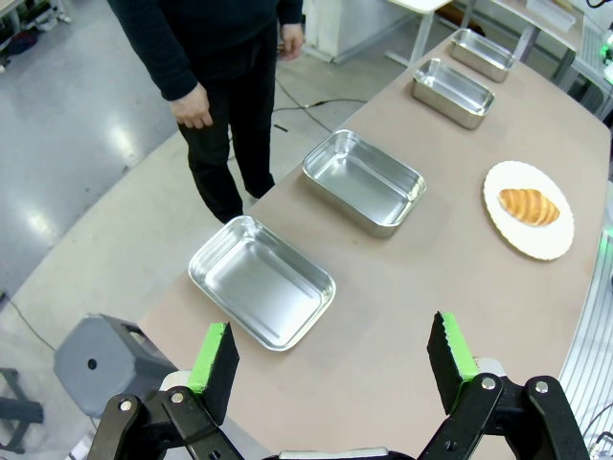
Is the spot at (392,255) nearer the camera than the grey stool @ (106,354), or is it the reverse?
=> Looks like the spot at (392,255).
